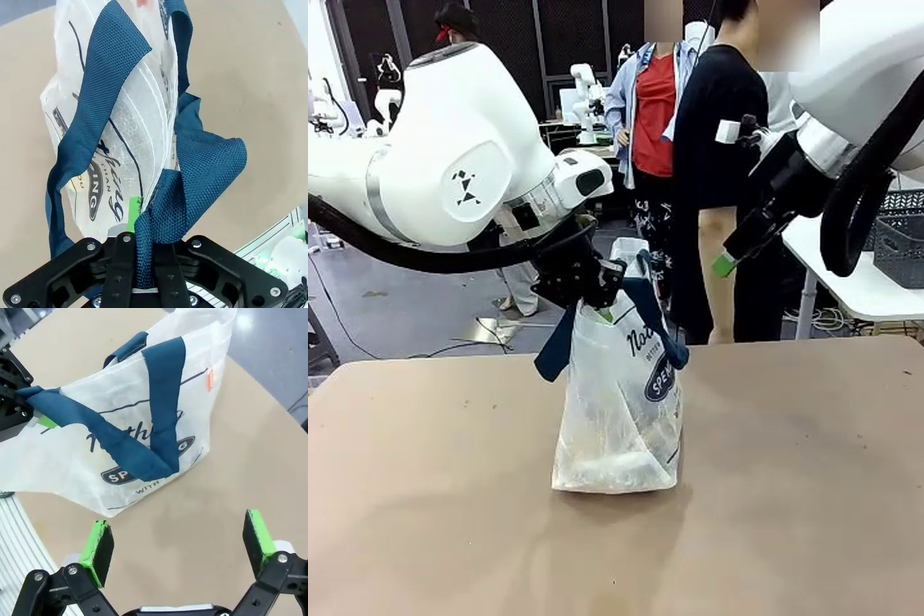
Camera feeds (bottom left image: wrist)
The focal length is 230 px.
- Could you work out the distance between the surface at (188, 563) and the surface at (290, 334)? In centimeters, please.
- 172 cm
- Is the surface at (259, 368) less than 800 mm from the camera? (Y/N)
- N
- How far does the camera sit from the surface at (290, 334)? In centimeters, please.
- 131 cm
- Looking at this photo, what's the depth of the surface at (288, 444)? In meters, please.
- 0.43 m
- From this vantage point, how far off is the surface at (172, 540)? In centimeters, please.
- 43 cm
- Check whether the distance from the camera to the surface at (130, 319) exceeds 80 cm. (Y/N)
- N
